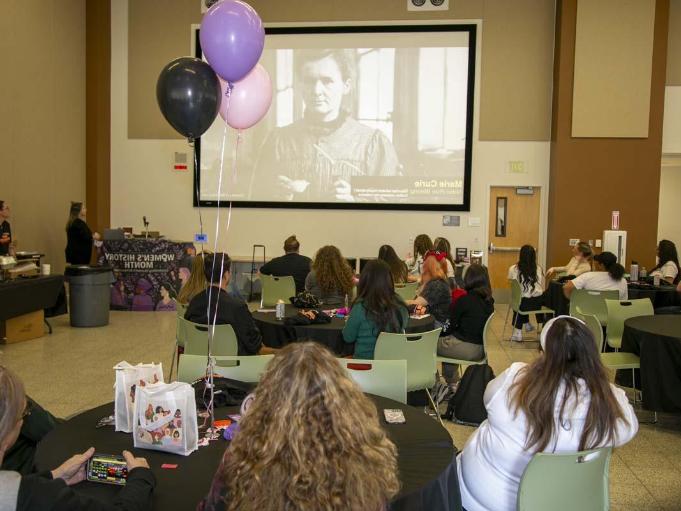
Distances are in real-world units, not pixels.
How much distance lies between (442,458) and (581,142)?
9.10 meters

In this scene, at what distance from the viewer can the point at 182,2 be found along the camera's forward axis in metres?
11.0

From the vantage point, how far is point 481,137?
1059 centimetres

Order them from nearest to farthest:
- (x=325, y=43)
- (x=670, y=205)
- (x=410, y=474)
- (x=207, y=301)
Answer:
(x=410, y=474) < (x=207, y=301) < (x=325, y=43) < (x=670, y=205)

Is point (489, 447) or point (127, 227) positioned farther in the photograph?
point (127, 227)

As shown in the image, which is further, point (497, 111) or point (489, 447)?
point (497, 111)

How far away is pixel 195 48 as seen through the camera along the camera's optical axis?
11027mm

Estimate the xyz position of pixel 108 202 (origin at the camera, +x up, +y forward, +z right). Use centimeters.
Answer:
(96, 1137, -422)

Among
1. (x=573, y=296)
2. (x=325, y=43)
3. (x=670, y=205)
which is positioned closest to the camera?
(x=573, y=296)

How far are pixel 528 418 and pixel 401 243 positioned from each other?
868 centimetres

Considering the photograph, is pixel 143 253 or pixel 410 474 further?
pixel 143 253

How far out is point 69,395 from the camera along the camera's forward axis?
5.11 m

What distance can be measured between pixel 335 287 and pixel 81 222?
4.94m

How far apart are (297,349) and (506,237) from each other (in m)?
9.74

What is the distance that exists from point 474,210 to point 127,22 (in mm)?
6913

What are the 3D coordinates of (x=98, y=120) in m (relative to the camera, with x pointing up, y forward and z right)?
(2.38, 11.02, -4.26)

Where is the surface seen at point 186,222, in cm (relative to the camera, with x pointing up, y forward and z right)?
(58, 1116, -275)

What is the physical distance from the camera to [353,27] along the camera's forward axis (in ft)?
35.0

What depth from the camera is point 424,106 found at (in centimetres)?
1067

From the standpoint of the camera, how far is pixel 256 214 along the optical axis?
11011 mm

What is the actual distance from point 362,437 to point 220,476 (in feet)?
1.27

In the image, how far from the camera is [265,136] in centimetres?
1094

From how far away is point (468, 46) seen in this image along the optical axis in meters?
10.5
